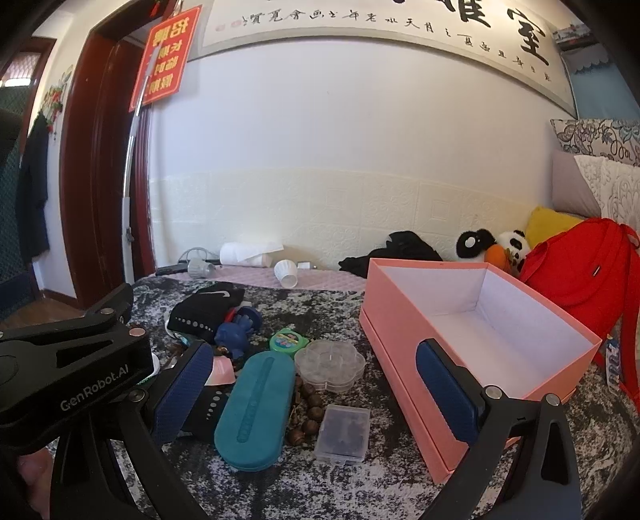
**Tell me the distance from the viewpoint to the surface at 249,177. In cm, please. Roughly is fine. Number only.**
76

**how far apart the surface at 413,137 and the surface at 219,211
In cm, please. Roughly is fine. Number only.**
70

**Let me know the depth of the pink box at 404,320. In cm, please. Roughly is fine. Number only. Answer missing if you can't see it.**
29

